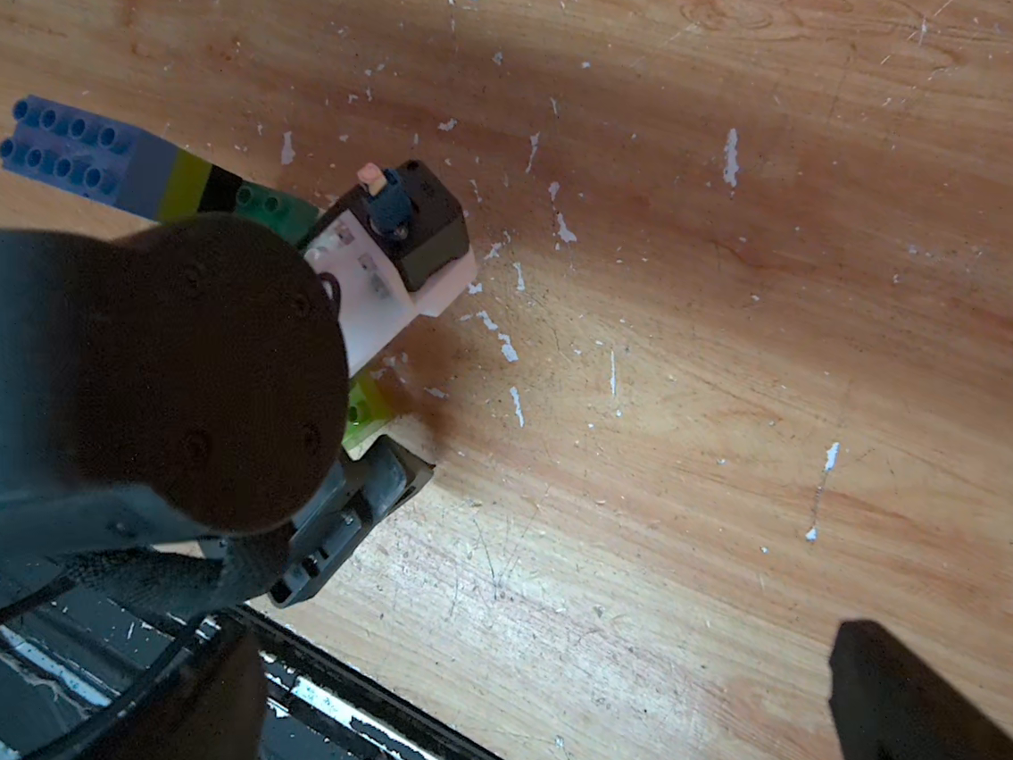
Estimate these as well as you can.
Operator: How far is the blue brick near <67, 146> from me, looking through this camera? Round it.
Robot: around 10 in
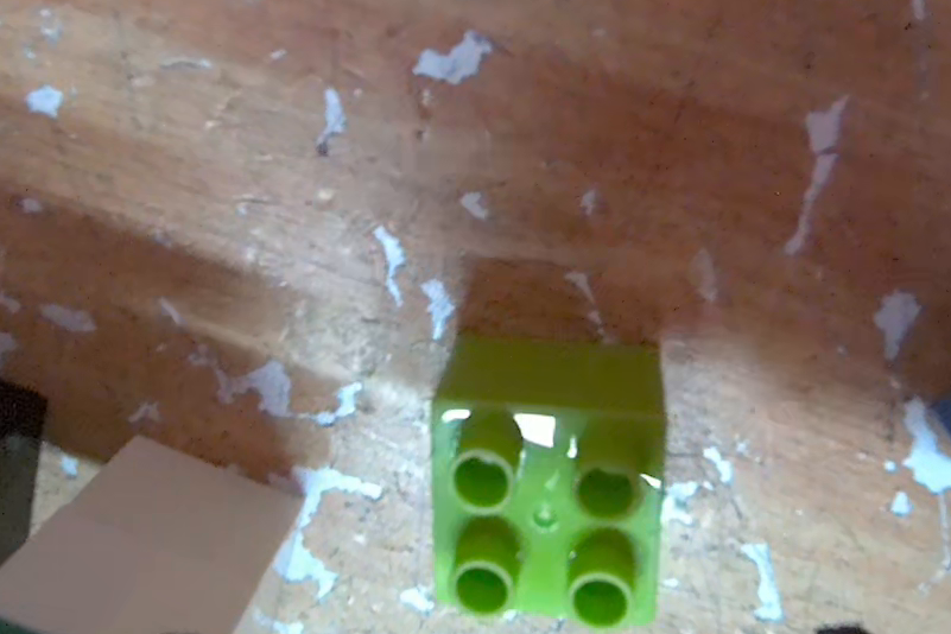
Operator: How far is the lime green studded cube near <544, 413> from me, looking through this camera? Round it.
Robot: around 4 in
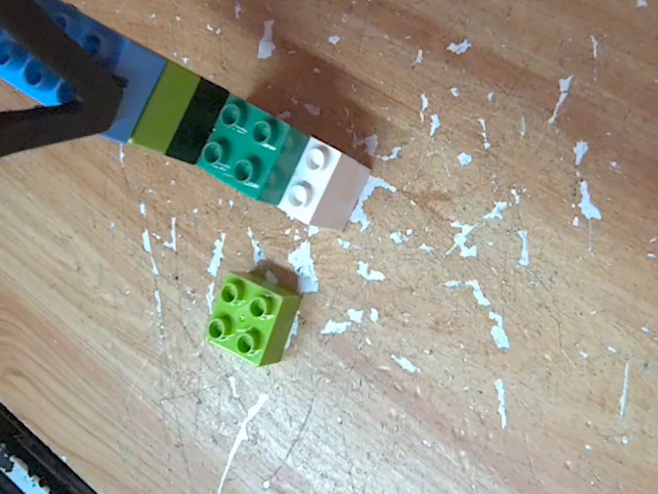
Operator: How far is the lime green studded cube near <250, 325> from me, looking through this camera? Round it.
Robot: around 12 in
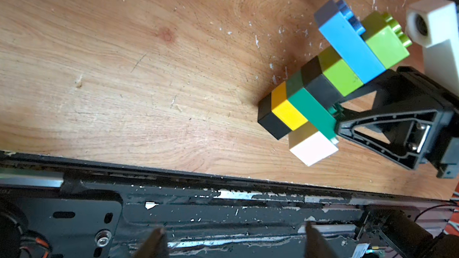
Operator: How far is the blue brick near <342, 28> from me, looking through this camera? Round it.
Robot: around 7 in
